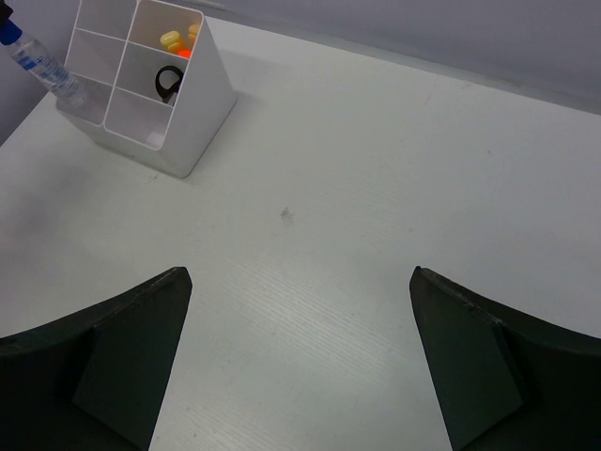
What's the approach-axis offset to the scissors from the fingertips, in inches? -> 13.3
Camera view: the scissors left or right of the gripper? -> left
